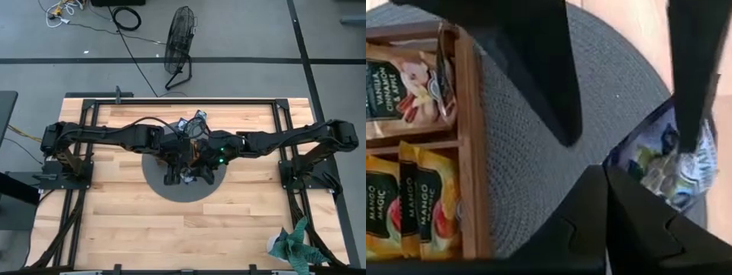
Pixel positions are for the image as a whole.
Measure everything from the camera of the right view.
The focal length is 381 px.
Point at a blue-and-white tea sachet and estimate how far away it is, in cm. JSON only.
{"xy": [668, 156], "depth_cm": 12.6}
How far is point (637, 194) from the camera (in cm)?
8.5
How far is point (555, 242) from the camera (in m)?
0.06
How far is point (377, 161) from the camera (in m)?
0.25
